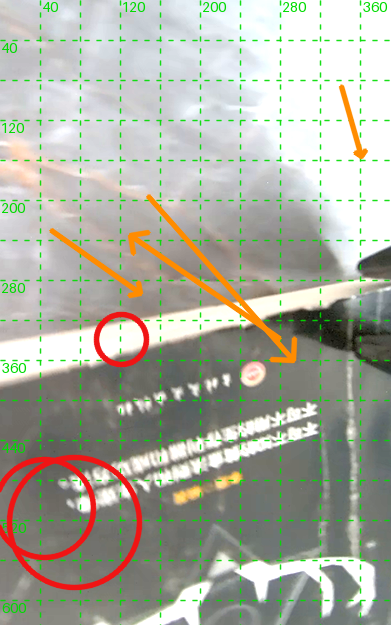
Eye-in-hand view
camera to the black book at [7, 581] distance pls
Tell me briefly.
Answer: Roughly 0.083 m.
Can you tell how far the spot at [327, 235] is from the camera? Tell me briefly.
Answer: 0.105 m, roughly.
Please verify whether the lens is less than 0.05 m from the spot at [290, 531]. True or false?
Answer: false
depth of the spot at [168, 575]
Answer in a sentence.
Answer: The depth is 0.093 m.
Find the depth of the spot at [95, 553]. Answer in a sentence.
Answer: It's roughly 0.086 m from the lens.
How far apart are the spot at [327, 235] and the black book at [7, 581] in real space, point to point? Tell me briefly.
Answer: approx 0.114 m
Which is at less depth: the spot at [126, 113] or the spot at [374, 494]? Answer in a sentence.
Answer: It looks like the spot at [126, 113] is nearer.
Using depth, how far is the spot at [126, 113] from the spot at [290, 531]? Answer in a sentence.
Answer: It comes to 0.114 m.
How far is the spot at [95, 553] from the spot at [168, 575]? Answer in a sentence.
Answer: I get 0.019 m.
